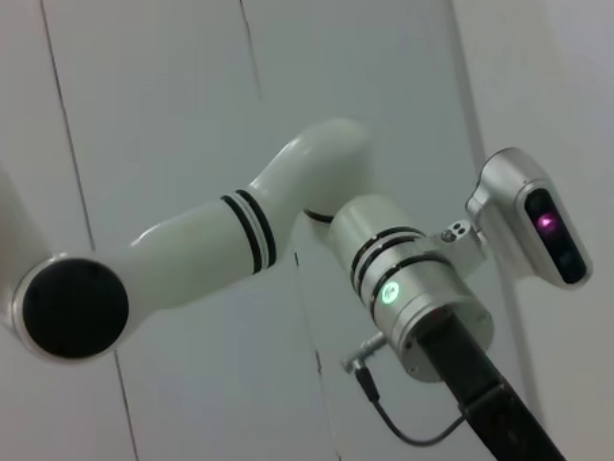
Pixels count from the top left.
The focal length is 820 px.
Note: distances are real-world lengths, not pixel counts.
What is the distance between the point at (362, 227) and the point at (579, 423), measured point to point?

Just about 87.1cm.

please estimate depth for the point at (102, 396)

I'd say 149.9cm.

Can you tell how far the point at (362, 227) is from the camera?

Maybe 58.7cm.

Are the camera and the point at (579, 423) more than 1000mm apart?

yep

